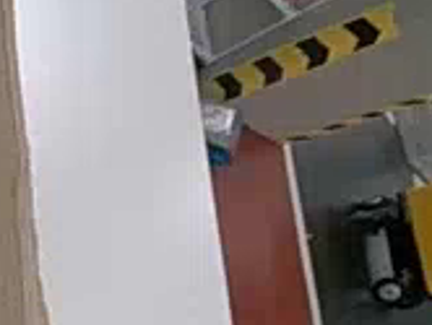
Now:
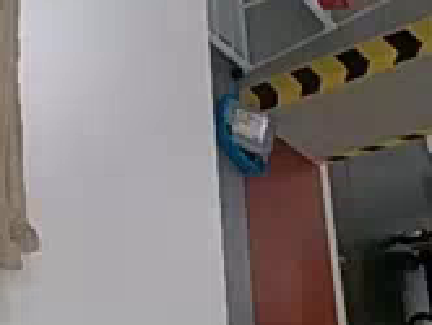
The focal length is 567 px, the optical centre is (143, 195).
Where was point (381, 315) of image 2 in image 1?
[345, 282]
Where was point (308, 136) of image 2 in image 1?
[271, 121]
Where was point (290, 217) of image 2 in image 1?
[258, 202]
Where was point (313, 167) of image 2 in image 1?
[277, 149]
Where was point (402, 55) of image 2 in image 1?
[361, 43]
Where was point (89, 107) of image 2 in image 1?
[107, 270]
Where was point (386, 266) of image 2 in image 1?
[349, 233]
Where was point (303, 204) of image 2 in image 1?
[269, 187]
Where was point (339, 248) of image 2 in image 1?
[306, 227]
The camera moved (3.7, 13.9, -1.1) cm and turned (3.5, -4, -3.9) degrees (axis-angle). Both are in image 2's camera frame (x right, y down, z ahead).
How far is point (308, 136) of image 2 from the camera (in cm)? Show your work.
Same point in image 1: (271, 121)
Lens distortion: small
Corrected for the turn = (271, 121) rotated by (-3.5, 4, 3.9) degrees = (316, 165)
Shift in y = 165 − 136 = 29 px
Pixels from centre = 165 − 195 = -30 px
Depth = (focal length × move down − pixels from centre × move ahead) / shift = (567 × 13.9 − (-30) × (-1.1)) / 29 = (7881.3 − 33) / 29 = 7848.3 / 29 = 270.6 cm
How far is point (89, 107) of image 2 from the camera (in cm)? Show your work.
Same point in image 1: (107, 270)
Lens distortion: small
Corrected for the turn = (107, 270) rotated by (-3.5, 4, 3.9) degrees = (140, 304)
Shift in y = 304 − 107 = 197 px
Pixels from centre = 304 − 195 = 109 px
Depth = (focal length × move down − pixels from centre × move ahead) / shift = (567 × 13.9 − 109 × (-1.1)) / 197 = (7881.3 − (-119.9)) / 197 = 8001.2 / 197 = 40.6 cm
